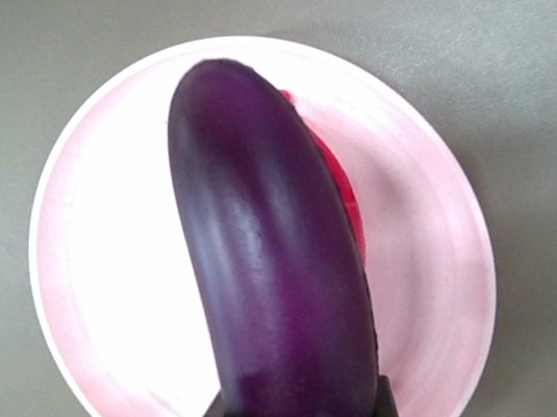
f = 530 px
What's the z-distance of the purple eggplant near <276, 281> from the camera? Answer in a sentence.
=> From where the picture was taken, the purple eggplant near <276, 281> is about 119 mm away.
Distance, the purple eggplant near <276, 281> to point <220, 360>? Answer in a sentence.
=> The estimated distance from point <220, 360> to the purple eggplant near <276, 281> is 28 mm.
Nearer to camera: point <361, 56>, or point <220, 360>? Answer in a sentence.
=> Out of point <361, 56> and point <220, 360>, closest to the camera is point <220, 360>.
Please verify whether the lens is less than 590 mm from point <168, 206>. (Y/N)
=> Y
If you measured straight from point <464, 300> to point <168, 206> with a ruler, what would you get? Answer in a sentence.
=> Measured point to point, point <464, 300> and point <168, 206> are 134 mm apart.
Which of these is closer to the viewer: point <464, 300> or point <265, 188>? Answer in a sentence.
=> Looking at point <464, 300> and point <265, 188>, what sits nearer the lens is point <265, 188>.
How far away does point <451, 329> sit from the point where this was shot? Answer in a sentence.
=> The camera's distance to point <451, 329> comes out to 206 mm.
